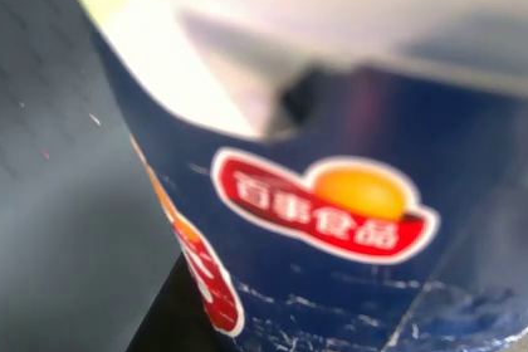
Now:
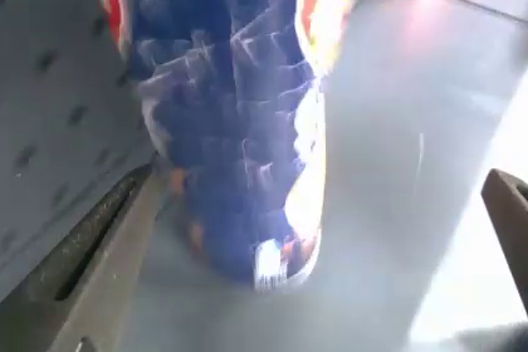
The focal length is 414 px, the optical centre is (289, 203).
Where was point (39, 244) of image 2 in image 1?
[22, 104]
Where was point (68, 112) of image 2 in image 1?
[50, 26]
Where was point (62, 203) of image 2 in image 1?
[39, 81]
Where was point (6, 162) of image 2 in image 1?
[13, 44]
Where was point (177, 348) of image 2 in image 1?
[100, 186]
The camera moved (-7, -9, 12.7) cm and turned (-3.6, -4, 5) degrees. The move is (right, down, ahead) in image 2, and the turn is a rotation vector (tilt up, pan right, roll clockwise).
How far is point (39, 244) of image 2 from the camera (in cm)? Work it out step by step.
In image 1: (22, 104)
Lens distortion: small
Corrected for the turn = (22, 104) rotated by (3.6, 4, -5) degrees = (49, 103)
Disparity in y = 103 - 244 = -141 px
Pixels from centre = 103 - 203 = -100 px
Depth = (focal length × move down - pixels from centre × move ahead) / disparity = (414 × (-9) - (-100) × 12.7) / (-141) = (-3726 - (-1270)) / (-141) = -2456 / (-141) = 17.4 cm
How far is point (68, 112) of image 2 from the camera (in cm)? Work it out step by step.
In image 1: (50, 26)
Lens distortion: small
Corrected for the turn = (50, 26) rotated by (3.6, 4, -5) degrees = (66, 22)
Disparity in y = 22 - 112 = -90 px
Pixels from centre = 22 - 203 = -181 px
Depth = (focal length × move down - pixels from centre × move ahead) / disparity = (414 × (-9) - (-181) × 12.7) / (-90) = (-3726 - (-2298.7)) / (-90) = -1427.3 / (-90) = 15.9 cm
